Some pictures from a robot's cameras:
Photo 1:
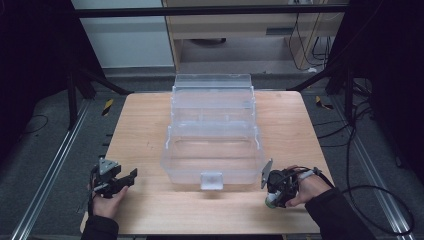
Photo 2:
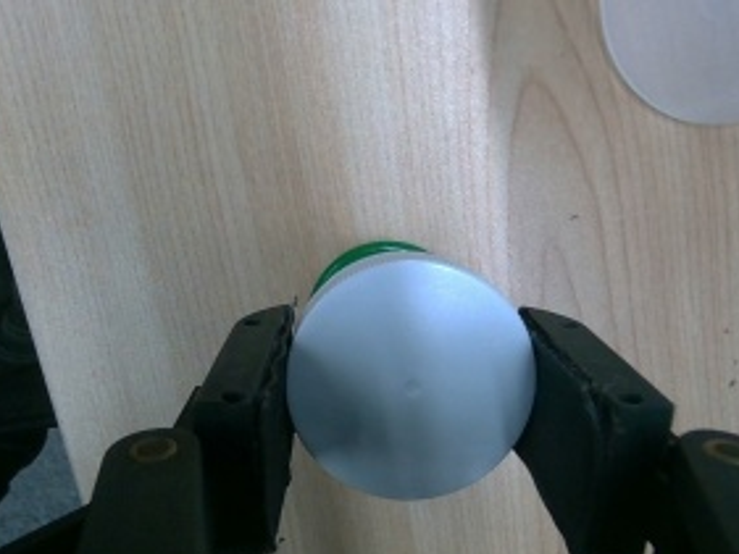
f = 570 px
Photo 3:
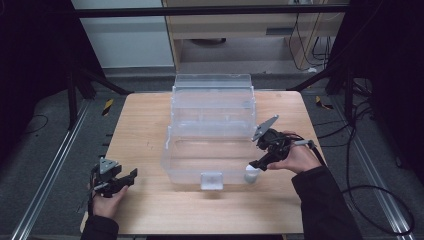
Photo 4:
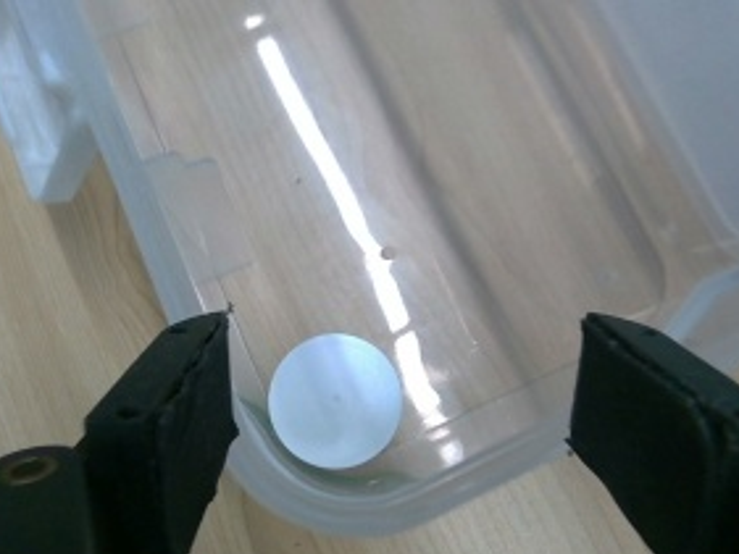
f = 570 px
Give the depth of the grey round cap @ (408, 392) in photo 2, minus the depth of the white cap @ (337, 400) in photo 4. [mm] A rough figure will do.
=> -133 mm
